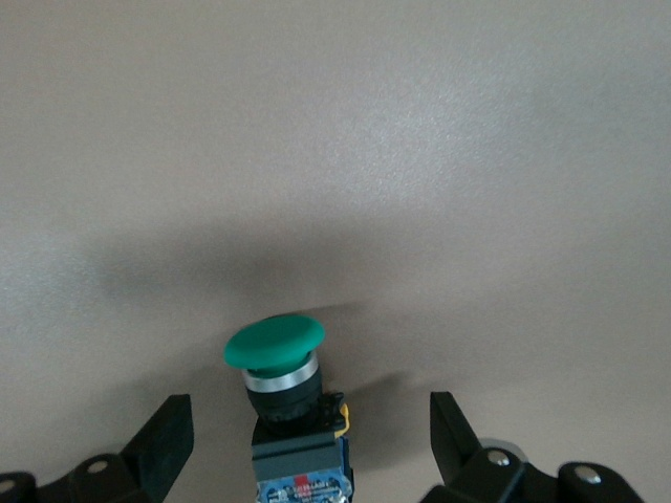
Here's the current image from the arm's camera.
What's the end-to-end length of the green cap?
About 3.9 centimeters
